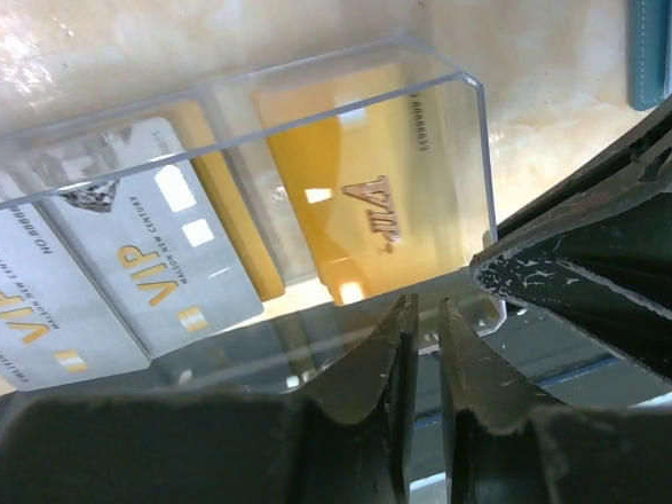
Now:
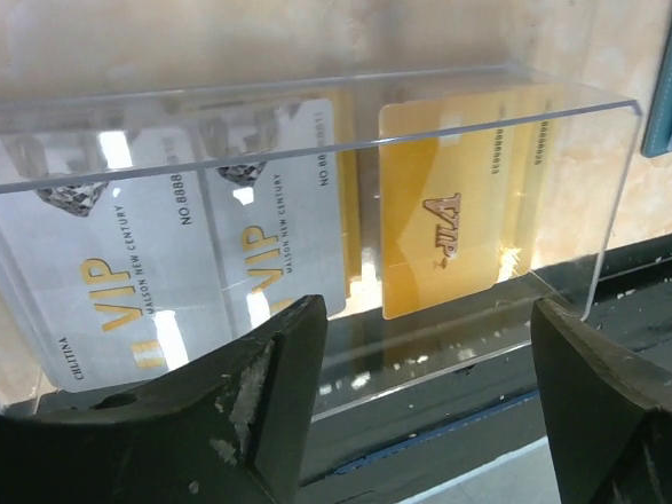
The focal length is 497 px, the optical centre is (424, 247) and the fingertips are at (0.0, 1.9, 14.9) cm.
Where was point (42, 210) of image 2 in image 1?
out of view
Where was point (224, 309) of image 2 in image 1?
[119, 321]
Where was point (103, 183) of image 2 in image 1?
out of view
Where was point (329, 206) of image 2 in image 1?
[205, 218]
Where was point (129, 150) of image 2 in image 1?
out of view
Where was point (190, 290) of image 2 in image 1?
[80, 307]
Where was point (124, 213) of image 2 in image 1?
out of view
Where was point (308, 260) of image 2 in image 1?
[201, 270]
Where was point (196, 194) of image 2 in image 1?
[44, 227]
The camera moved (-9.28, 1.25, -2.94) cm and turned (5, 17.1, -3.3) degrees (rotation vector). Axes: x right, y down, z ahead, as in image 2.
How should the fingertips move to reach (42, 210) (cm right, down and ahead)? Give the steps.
Match in image 1: out of view, so can't triangulate
Depth by eye ≈ 13.0 cm
Right of the camera ≈ -10.2 cm
Down from the camera ≈ -1.0 cm
From the fingertips = (right, down, depth) - fingertips = (-10.2, -1.0, 13.0) - (0.0, 1.9, 14.9) = (-10.2, -2.9, -1.9) cm
Would the fingertips close on that exact spot? no
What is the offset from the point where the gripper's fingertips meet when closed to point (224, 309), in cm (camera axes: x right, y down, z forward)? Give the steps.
Match in image 1: (119, 321)
Lens distortion: small
Corrected for the turn = (119, 321) rotated by (-5, -17.1, 3.3) degrees = (-157, 367)
Shift in x = -157 - 224 = -381 px
Pixels from centre = -157 - 424 = -581 px
Depth = (focal length × move right - pixels from centre × move ahead) / shift = (497 × (-9.28) - (-581) × (-2.94)) / (-381) = (-4612.16 - 1708.14) / (-381) = -6320.3 / (-381) = 16.6 cm
Right of the camera = (x - centre x) × depth / focal length = (224 - 424) × 16.6 / 497 = -6.7 cm
Down from the camera = (y - centre y) × depth / focal length = (309 - 247) × 16.6 / 497 = 2.1 cm
From the fingertips = (right, down, depth) - fingertips = (-6.7, 2.1, 16.6) - (0.0, 1.9, 14.9) = (-6.7, 0.2, 1.7) cm
Would the fingertips close on that exact spot? no
